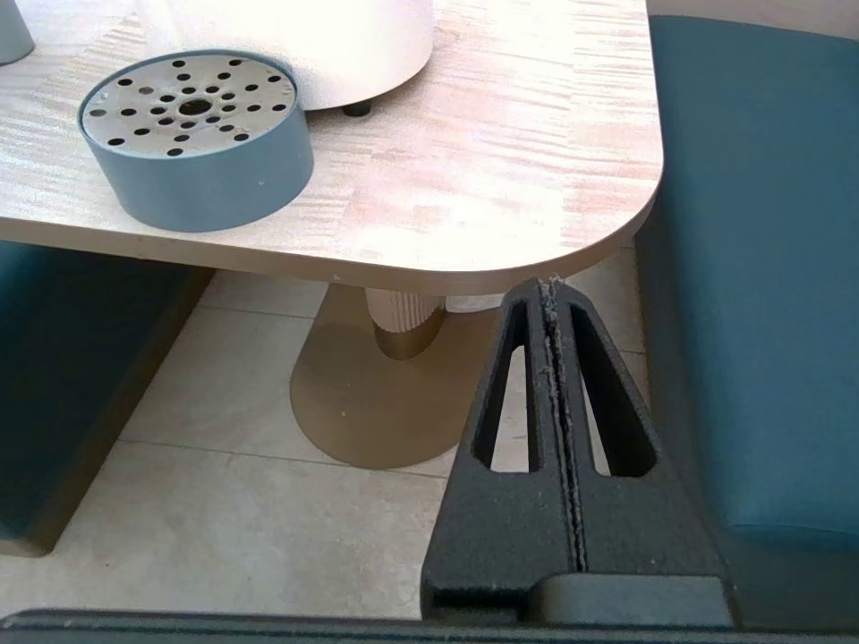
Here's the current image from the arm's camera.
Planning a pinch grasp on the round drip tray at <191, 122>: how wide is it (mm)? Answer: around 112 millimetres
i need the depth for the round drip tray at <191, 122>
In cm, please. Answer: around 32.7 centimetres
